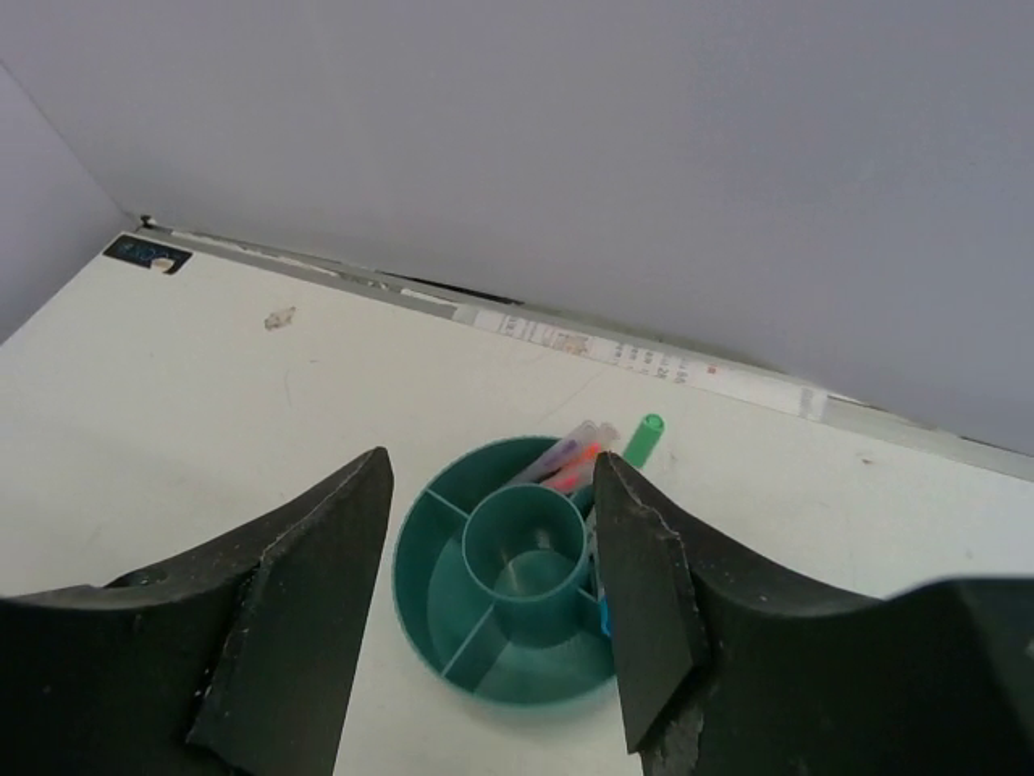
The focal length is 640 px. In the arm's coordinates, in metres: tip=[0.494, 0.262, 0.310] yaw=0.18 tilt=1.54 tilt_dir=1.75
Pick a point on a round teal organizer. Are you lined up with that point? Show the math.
Round teal organizer: at (493, 598)
Spot straight below the gripper: (569, 715)
Offset right in the picture ≈ -0.028 m
Offset up in the picture ≈ 0.031 m
Picture right, in the arm's axes = (cos(yaw), sin(yaw)) = (cos(0.18), sin(0.18)) = (0.984, 0.179)
Picture up, in the arm's axes = (-sin(yaw), cos(yaw)) = (-0.179, 0.984)
Move = offset right * picture right + offset up * picture up = -0.028 * (0.984, 0.179) + 0.031 * (-0.179, 0.984) = (-0.033, 0.025) m
Goal = tip + move = (0.494, 0.262) + (-0.033, 0.025) = (0.461, 0.287) m
Distance to move = sqrt((-0.033)^2 + 0.025^2) = 0.041 m
Lined up (within 0.02 m)? 0.041 >= 0.02, so no
